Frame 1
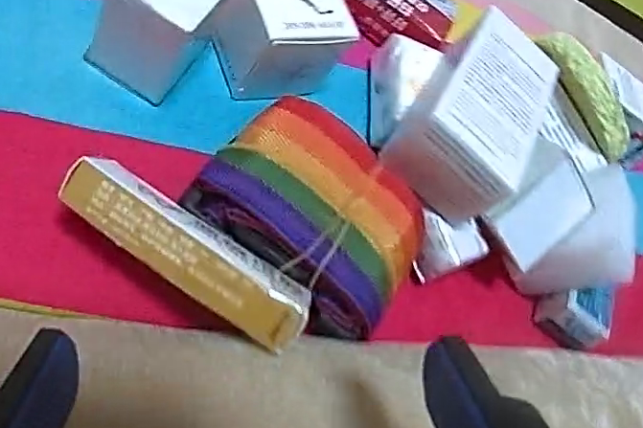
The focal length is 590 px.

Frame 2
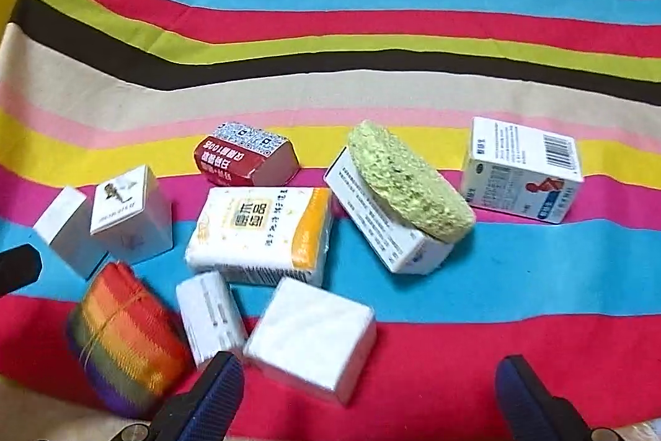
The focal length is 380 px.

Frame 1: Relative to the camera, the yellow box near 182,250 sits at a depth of 16 centimetres.
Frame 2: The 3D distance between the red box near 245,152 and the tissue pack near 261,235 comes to 6 centimetres.
